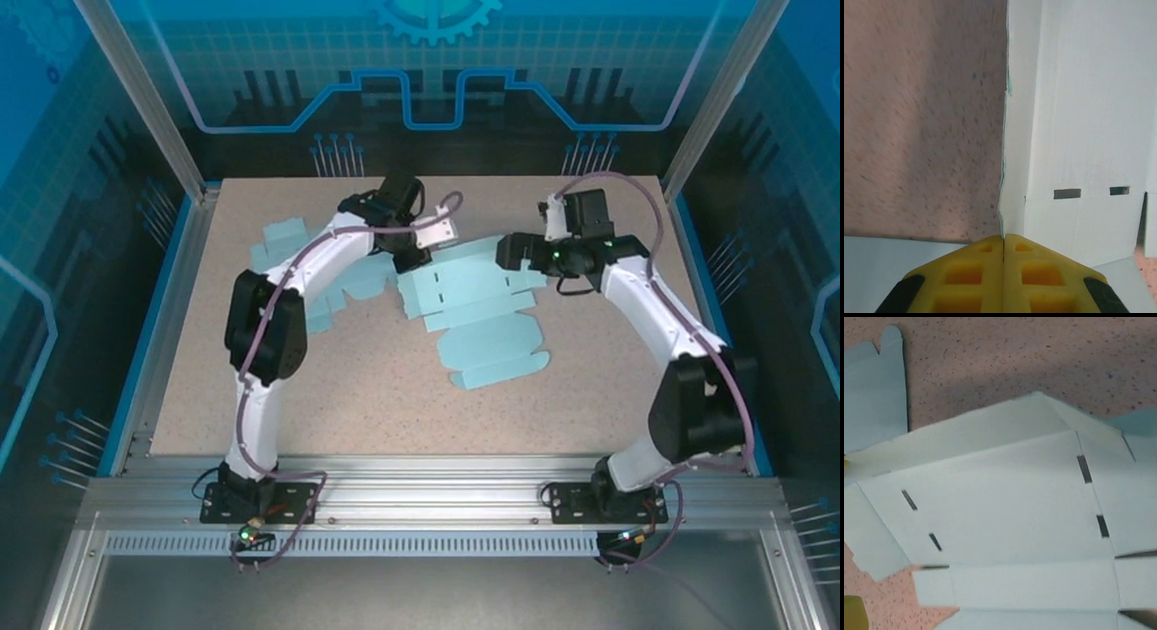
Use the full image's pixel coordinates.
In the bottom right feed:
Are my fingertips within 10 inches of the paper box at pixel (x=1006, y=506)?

yes

